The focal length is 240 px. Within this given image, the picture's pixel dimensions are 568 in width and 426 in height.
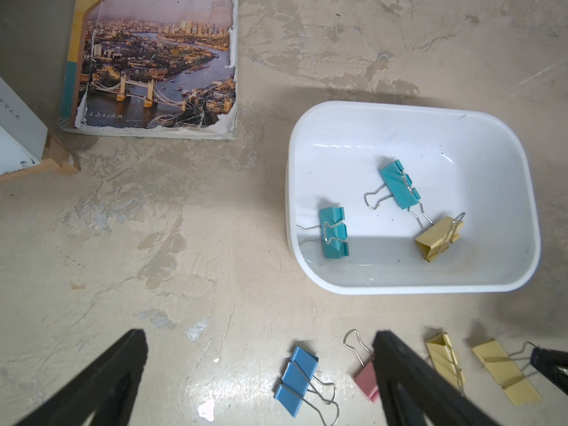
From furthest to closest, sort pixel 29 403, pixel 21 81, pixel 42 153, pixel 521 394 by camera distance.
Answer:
pixel 521 394 > pixel 21 81 > pixel 29 403 > pixel 42 153

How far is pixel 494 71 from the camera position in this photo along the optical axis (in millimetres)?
350

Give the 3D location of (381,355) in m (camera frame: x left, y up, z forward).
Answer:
(-0.036, -0.050, 0.095)

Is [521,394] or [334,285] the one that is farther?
[521,394]

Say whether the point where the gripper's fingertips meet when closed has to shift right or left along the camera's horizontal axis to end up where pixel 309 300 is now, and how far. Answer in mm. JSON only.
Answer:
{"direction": "right", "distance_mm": 35}

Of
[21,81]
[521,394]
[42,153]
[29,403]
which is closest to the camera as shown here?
[42,153]

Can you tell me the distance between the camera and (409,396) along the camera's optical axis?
0.084 meters

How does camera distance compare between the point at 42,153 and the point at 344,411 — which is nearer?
the point at 42,153

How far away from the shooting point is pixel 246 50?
271mm

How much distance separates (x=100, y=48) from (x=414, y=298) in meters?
0.428

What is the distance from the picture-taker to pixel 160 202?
240 mm

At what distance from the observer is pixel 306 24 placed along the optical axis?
29.4 cm

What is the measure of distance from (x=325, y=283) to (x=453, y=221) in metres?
0.181

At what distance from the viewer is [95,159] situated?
0.754ft

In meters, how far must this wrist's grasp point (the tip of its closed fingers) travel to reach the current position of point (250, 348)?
0.168

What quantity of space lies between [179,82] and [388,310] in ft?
1.065

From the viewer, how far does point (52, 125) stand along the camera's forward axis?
0.224m

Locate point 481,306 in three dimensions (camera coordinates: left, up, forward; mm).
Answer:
(-226, -101, 302)

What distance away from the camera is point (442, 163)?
12.14 inches

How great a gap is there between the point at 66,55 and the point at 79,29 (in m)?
0.031

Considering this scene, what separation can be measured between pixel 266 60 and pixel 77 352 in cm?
34.1

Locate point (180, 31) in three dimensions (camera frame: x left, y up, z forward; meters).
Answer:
(0.115, 0.188, 0.250)

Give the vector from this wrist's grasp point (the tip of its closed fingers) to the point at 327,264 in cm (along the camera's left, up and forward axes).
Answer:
(-5.3, -0.3, 16.6)

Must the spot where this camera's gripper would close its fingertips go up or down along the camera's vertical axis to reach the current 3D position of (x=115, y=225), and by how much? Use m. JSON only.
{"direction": "up", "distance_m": 0.036}

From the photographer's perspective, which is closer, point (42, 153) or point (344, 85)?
point (42, 153)

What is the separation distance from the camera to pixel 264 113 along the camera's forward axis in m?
0.274

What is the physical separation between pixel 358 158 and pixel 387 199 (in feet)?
0.183
